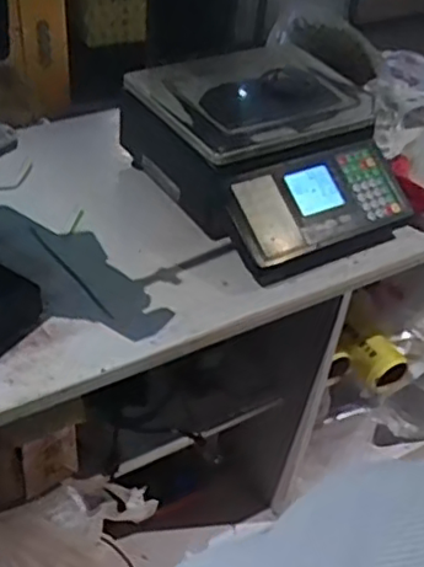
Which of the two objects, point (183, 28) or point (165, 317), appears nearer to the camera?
point (165, 317)

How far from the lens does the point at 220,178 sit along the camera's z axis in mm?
1034

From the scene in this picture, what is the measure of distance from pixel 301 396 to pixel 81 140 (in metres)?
0.619

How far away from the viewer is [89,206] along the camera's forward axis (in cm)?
114.9

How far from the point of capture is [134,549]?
4.574 feet

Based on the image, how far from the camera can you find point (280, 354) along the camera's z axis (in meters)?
1.284

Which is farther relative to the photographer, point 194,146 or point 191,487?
point 191,487

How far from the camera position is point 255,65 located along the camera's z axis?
1257 millimetres

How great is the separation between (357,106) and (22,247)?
566 mm

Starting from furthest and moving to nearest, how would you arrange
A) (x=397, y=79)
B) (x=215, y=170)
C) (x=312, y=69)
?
(x=397, y=79), (x=312, y=69), (x=215, y=170)

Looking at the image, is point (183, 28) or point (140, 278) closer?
point (140, 278)

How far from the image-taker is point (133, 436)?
1.234 meters

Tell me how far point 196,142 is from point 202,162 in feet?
0.104

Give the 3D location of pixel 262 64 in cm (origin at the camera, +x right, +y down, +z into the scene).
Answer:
(8.6, -37.4, 126.0)

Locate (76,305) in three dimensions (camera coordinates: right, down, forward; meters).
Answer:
(-0.187, 0.031, 0.981)

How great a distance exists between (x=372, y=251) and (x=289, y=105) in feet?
0.844

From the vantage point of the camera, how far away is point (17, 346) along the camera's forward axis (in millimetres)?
911

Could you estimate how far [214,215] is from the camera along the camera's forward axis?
42.81 inches

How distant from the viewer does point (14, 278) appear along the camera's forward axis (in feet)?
3.033

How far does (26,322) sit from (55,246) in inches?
7.29

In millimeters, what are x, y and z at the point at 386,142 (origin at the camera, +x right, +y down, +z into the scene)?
(334, -268, 1390)

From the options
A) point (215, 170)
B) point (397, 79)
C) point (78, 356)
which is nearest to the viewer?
point (78, 356)

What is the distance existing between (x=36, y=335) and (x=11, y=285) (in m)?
0.071
